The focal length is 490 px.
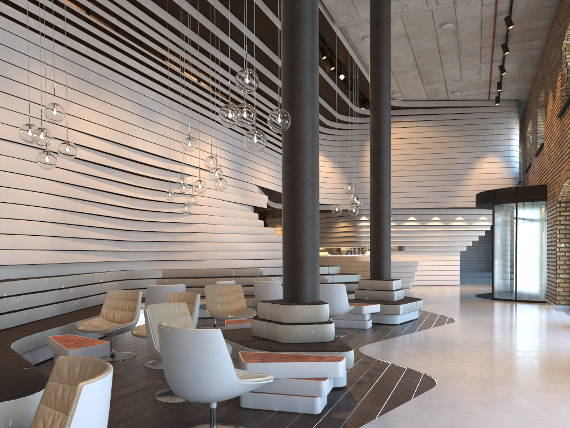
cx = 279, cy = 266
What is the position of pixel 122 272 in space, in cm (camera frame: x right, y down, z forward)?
(-284, 9, 886)

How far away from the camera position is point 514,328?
770 centimetres

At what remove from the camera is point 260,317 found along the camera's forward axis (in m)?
4.98

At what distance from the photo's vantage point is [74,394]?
167 cm

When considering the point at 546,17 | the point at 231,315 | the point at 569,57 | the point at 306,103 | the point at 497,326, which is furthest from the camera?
the point at 546,17

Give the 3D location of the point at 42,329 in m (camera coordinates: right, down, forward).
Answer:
(-2.63, 0.69, 5.44)

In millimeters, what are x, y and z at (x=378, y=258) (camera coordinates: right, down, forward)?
(1794, -160, 8898)

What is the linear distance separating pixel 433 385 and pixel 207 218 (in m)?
6.41

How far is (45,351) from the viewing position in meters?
5.53

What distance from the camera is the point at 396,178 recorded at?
16.6 m

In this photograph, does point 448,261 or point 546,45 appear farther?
point 448,261

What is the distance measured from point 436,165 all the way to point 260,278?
9.24 metres

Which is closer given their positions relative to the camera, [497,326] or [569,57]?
[497,326]

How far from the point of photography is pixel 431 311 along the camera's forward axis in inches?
396

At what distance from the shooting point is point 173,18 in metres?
8.69

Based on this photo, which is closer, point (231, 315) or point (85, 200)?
point (231, 315)

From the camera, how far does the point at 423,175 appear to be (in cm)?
1641

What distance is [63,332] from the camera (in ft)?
19.0

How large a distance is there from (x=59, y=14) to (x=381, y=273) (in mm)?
6327

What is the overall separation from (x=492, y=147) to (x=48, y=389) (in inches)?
656

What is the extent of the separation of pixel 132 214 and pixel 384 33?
5504 mm

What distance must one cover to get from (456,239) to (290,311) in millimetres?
14485

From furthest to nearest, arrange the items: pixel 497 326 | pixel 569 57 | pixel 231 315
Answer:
pixel 569 57
pixel 497 326
pixel 231 315
